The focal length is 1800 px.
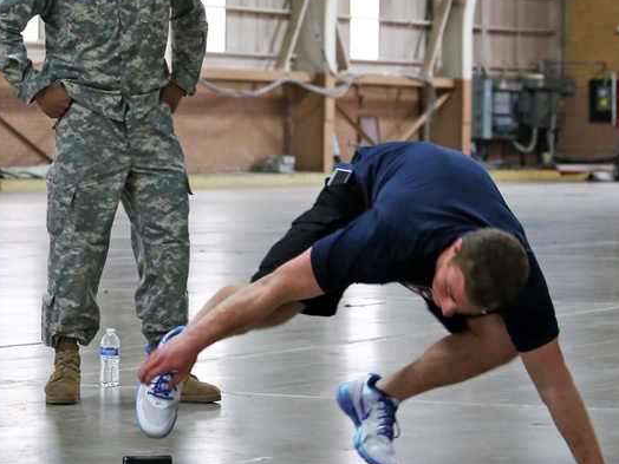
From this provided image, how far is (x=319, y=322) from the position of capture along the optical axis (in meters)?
9.38

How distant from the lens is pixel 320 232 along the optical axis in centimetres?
534

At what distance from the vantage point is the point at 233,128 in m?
36.6

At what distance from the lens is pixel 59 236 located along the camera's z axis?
6458mm

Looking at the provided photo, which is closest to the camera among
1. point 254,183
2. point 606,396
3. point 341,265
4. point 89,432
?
point 341,265

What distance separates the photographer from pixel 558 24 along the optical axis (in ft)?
149

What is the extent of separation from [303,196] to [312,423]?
2289cm

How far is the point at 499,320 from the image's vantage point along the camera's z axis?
16.8ft

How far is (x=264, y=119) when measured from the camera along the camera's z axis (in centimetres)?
3751

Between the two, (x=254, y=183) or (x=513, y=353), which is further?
(x=254, y=183)

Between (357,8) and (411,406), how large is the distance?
33.9 m

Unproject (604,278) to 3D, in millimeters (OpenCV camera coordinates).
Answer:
(2006, 312, 12441)

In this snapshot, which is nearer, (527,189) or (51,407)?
(51,407)

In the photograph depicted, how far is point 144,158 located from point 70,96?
0.35 m

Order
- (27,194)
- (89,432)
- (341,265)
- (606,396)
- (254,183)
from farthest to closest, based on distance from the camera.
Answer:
1. (254,183)
2. (27,194)
3. (606,396)
4. (89,432)
5. (341,265)

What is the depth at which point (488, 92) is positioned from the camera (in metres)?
41.9

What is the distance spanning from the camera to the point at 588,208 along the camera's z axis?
24.6 metres

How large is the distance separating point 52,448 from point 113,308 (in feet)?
14.8

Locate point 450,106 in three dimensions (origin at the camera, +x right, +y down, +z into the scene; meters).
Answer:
(3.25, -2.89, 41.73)

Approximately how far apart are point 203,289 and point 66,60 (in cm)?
464

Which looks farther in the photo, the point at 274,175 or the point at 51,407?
the point at 274,175

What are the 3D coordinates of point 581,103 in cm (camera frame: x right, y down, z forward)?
(676, -321, 4518)

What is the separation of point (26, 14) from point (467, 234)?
7.91ft
